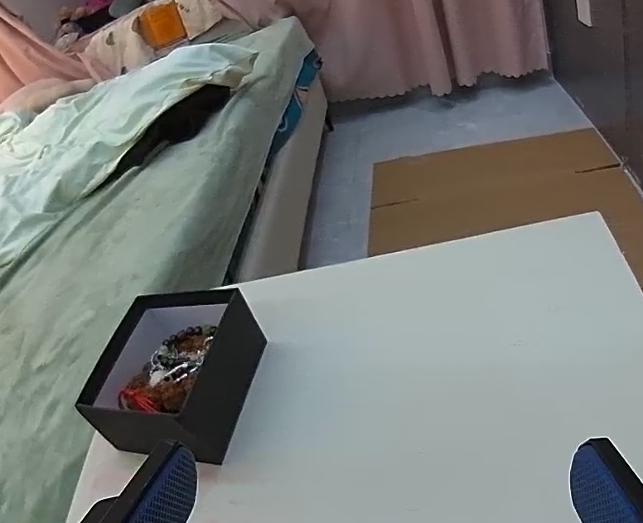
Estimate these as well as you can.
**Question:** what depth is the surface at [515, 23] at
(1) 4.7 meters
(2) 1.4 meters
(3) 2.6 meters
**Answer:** 2

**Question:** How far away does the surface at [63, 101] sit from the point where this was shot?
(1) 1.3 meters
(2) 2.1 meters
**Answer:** 1

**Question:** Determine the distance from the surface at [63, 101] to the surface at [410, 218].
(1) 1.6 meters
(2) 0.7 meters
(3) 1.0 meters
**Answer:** 3

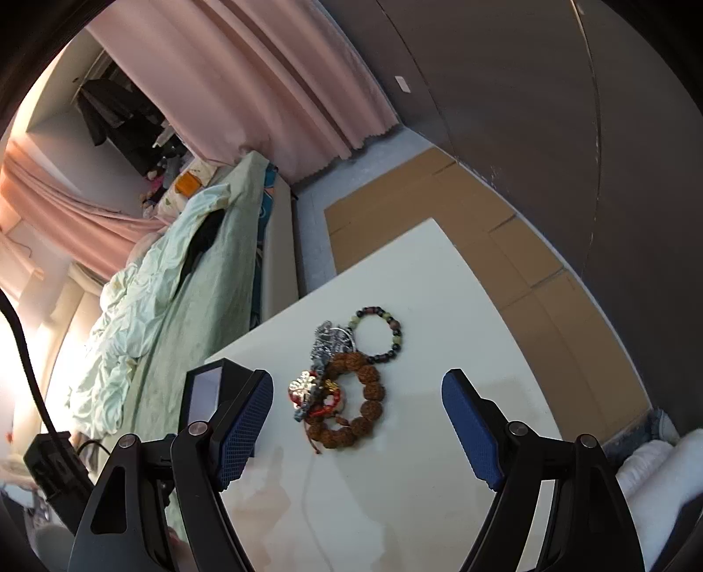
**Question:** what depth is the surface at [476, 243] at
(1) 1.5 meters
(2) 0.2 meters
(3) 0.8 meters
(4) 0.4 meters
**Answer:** 3

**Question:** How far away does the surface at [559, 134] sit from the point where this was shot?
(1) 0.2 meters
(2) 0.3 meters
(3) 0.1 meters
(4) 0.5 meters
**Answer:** 2

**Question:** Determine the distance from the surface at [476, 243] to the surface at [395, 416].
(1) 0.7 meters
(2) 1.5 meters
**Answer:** 1

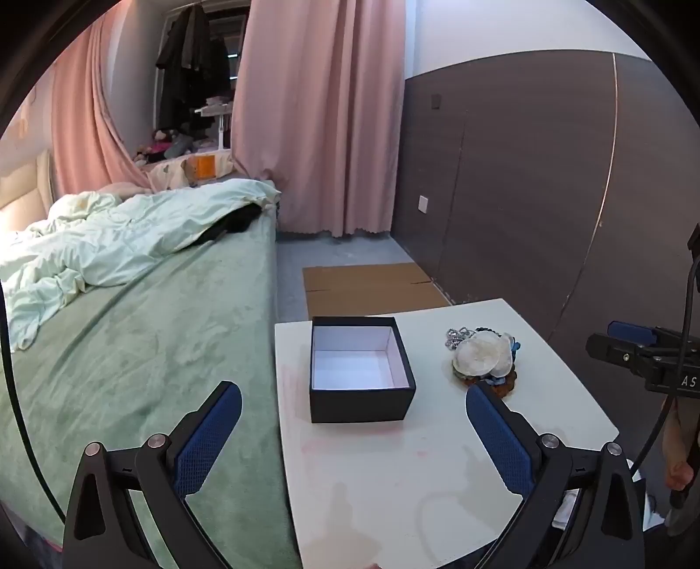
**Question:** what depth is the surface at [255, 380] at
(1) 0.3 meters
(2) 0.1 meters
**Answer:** 1

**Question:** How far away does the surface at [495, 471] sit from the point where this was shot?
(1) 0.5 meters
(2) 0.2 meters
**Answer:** 2

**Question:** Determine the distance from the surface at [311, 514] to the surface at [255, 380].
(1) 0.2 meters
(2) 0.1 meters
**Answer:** 1

